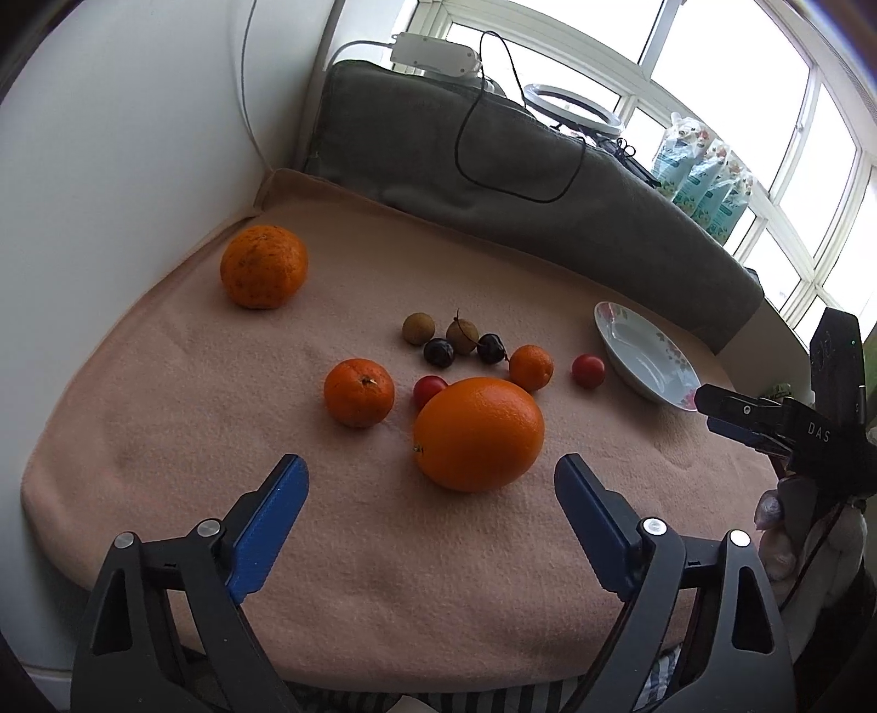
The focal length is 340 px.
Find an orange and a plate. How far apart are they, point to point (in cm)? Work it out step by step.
Orange: at (479, 434), depth ≈ 15.7 cm
Plate: at (644, 355), depth ≈ 37.8 cm
Offset across the image ≈ 25.9 cm
Depth offset = 37.8 - 15.7 = 22.1 cm
Distance = sqrt(offset across the image^2 + depth offset^2) = sqrt(25.9^2 + 22.1^2) = 34.0 cm
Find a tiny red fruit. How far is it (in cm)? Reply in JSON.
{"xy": [589, 369], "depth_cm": 28.3}
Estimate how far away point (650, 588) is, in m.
0.047
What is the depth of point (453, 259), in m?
0.381
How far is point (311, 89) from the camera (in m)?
0.303
